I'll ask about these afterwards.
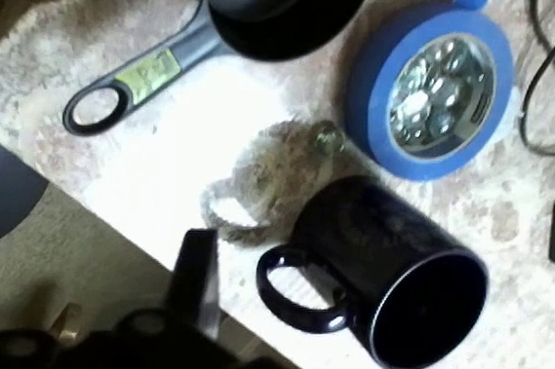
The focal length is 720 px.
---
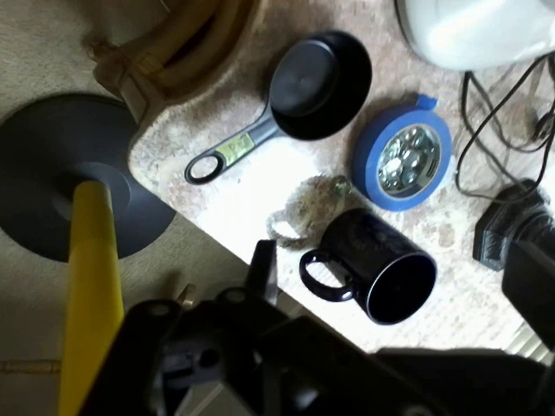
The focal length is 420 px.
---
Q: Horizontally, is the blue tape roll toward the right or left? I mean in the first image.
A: right
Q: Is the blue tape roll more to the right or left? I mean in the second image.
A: right
